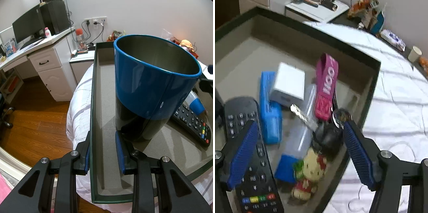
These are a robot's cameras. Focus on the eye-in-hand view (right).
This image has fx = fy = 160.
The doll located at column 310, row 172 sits 0.15 meters from the camera.
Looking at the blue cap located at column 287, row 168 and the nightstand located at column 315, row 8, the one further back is the nightstand.
